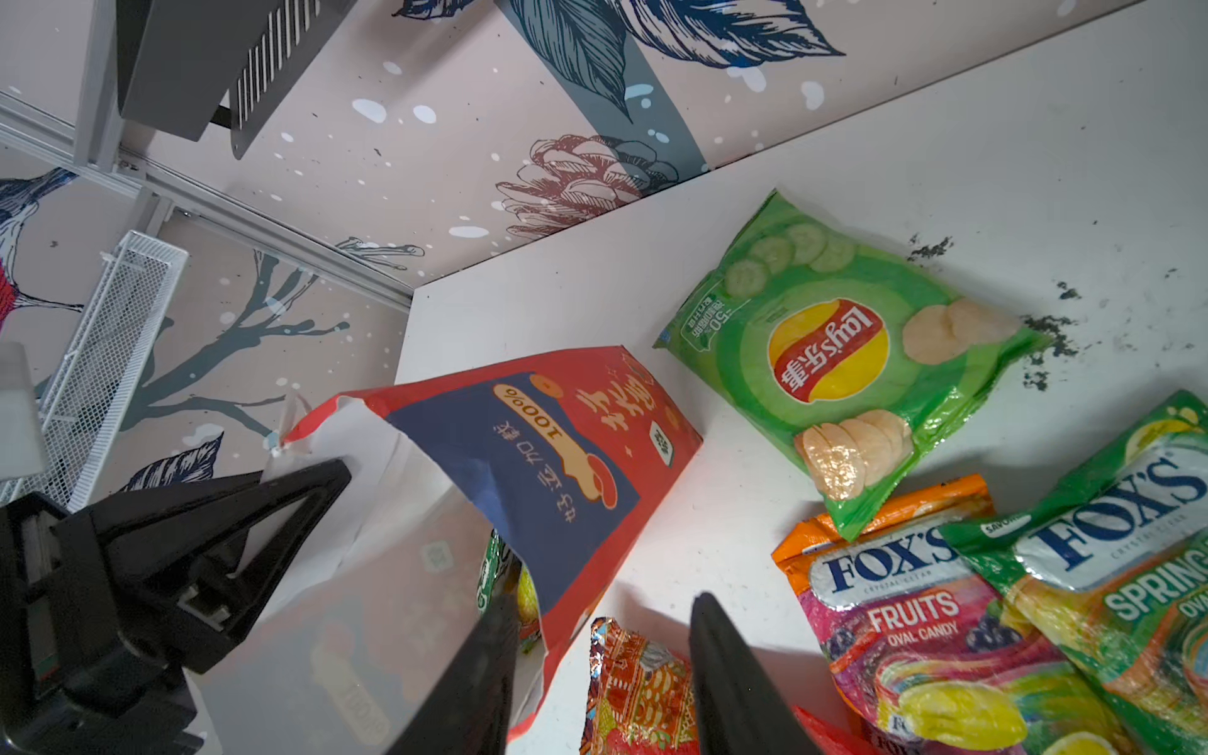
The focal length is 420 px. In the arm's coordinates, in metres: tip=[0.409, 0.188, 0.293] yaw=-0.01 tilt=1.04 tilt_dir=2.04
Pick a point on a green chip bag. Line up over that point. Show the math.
Green chip bag: pixel (843, 346)
Spot straight below the gripper: (830, 579)
Gap right in the picture ≈ 0.039 m
Gap up in the picture ≈ 0.139 m
Picture right, in the arm's axes = (cos(yaw), sin(yaw)) = (cos(-0.01), sin(-0.01)) = (1.000, -0.010)
Picture up, in the arm's axes = (-sin(yaw), cos(yaw)) = (0.010, 1.000)
Move = gap right × picture right + gap up × picture up = 0.039 × (1.000, -0.010) + 0.139 × (0.010, 1.000) = (0.040, 0.139) m
New position = tip + move = (0.409, 0.188) + (0.040, 0.139) = (0.449, 0.327) m
Distance to move = √(0.040² + 0.139²) = 0.145 m
Lined up before the move (within 0.02 m)? 0.145 ≥ 0.02, so no
